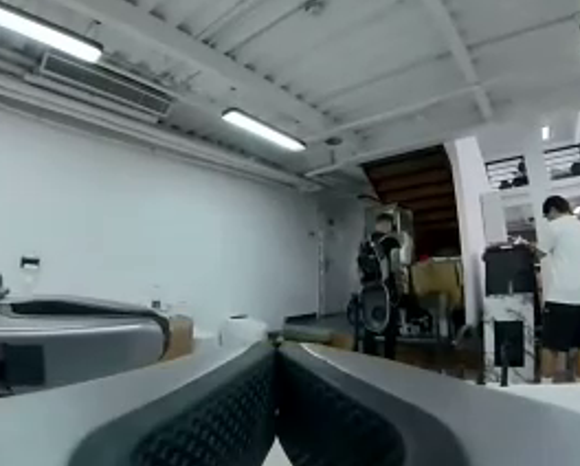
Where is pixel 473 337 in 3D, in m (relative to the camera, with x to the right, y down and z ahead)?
(1.933, 1.153, 3.320)

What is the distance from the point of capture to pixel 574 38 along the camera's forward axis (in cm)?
199.1

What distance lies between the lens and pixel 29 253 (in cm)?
259.8

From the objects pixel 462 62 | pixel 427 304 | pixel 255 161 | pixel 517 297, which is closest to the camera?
pixel 462 62

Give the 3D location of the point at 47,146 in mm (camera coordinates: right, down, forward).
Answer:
(-2367, -770, 2719)

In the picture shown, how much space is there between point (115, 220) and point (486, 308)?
3.69m

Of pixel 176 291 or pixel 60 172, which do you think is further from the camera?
pixel 176 291

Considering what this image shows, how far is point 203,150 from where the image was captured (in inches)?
142.74

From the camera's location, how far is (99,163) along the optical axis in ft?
10.29

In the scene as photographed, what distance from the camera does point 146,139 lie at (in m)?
3.20

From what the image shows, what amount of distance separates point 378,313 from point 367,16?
2502 millimetres

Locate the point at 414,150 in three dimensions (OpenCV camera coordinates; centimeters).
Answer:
(169.9, -108.3, 428.7)

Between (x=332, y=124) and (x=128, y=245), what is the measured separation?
2629mm

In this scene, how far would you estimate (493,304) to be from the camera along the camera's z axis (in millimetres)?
2759

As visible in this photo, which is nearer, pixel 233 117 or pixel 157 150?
pixel 233 117

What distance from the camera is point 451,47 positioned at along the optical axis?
2086mm

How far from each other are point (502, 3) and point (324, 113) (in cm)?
209.2

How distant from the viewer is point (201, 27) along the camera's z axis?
2.10 meters

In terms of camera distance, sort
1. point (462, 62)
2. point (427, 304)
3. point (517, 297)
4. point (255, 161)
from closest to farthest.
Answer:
point (462, 62), point (517, 297), point (427, 304), point (255, 161)

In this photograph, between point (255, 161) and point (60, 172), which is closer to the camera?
point (60, 172)

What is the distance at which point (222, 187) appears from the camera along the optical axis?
4377mm

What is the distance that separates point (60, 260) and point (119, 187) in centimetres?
97.0

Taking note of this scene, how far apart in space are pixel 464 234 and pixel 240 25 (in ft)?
10.47
